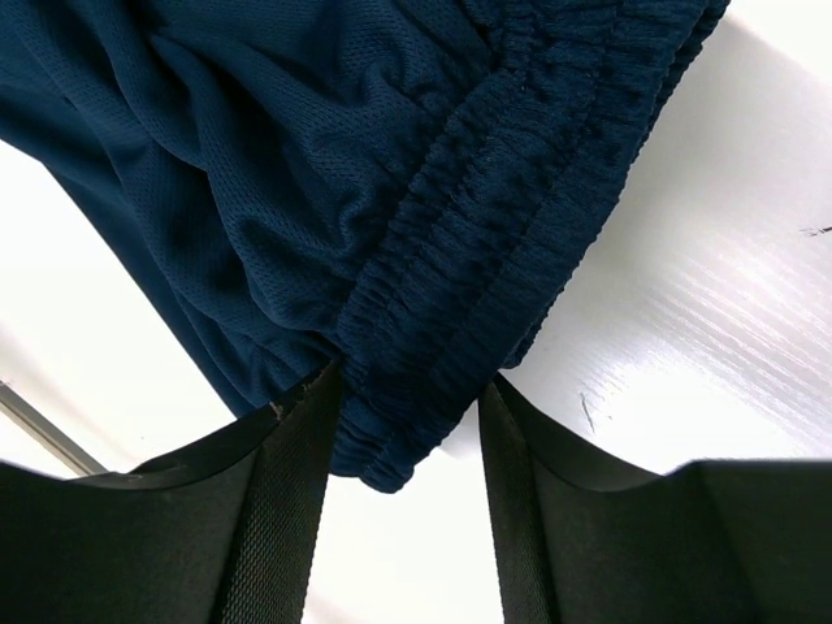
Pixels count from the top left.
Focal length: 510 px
The separation between the fingertips and the gathered waistband at (455, 299) measures 32 mm.
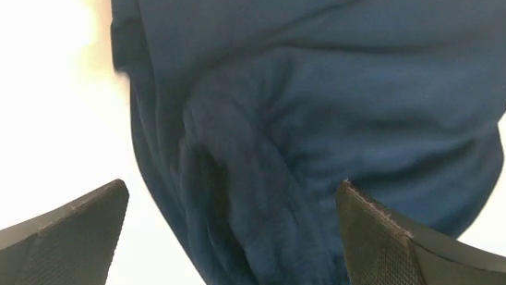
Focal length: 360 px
The separation between the fingertips and the shorts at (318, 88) measures 83 mm.
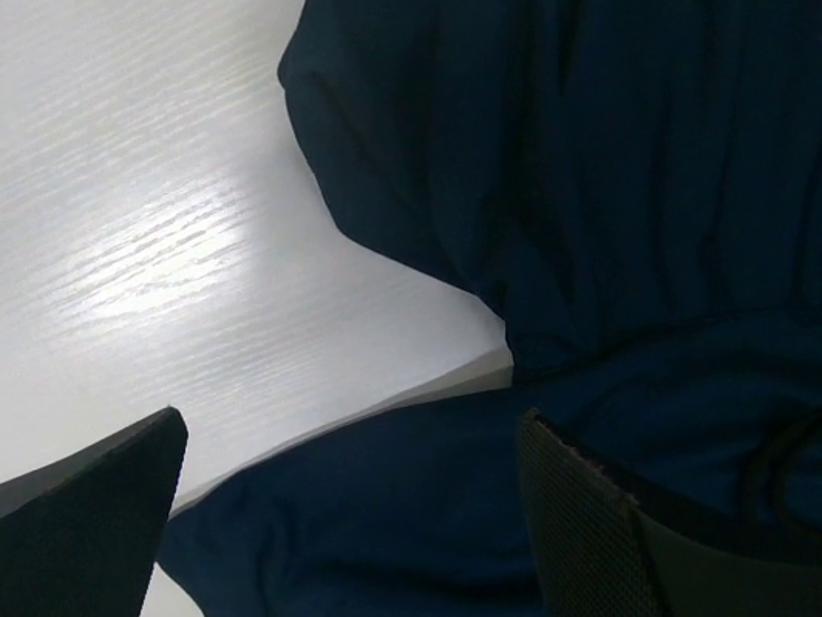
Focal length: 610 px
The separation between the fingertips and the fabric at (618, 207) measures 150 mm.
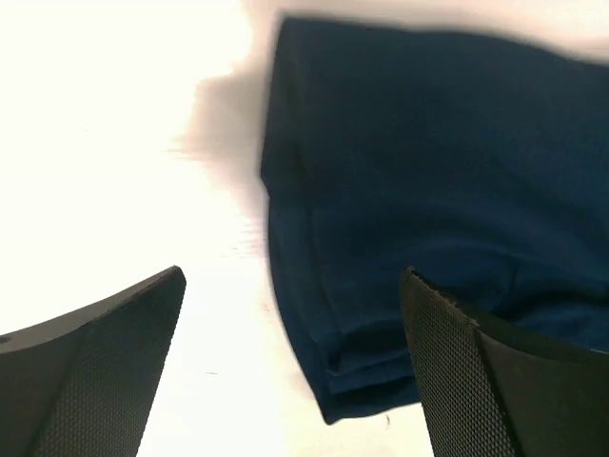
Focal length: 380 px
The separation between the fingertips and the shorts at (400, 219) measures 84 mm.
